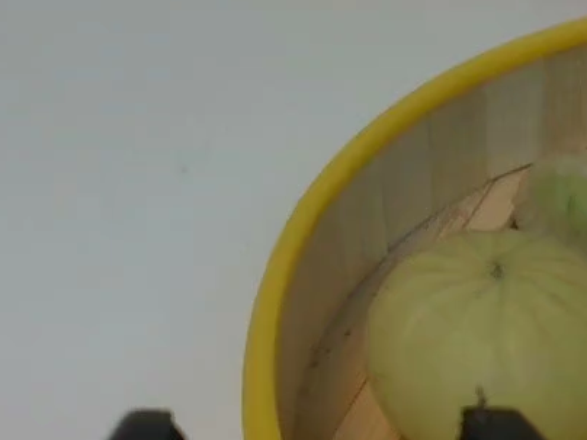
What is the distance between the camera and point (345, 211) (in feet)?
0.947

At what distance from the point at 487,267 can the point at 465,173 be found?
66 mm

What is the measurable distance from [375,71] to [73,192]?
0.104 metres

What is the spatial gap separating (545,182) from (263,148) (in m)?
0.109

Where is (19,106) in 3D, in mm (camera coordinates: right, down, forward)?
(-90, -37, 430)

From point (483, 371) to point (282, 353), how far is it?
0.041 metres

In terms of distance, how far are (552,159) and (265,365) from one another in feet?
0.347

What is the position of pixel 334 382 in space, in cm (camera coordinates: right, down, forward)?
(0.9, 3.5, 28.5)

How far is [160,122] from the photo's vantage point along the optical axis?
41.3cm

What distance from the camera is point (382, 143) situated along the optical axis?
0.295 m

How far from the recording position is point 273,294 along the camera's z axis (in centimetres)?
26.5

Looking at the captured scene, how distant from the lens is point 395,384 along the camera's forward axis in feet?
0.852

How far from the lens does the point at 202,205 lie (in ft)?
1.241

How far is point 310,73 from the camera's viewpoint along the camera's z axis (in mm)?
423

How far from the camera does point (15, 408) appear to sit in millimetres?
327

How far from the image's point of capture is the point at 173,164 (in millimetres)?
395

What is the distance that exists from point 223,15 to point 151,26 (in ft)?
0.083

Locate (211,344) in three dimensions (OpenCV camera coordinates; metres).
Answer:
(-0.021, 0.032, 0.335)
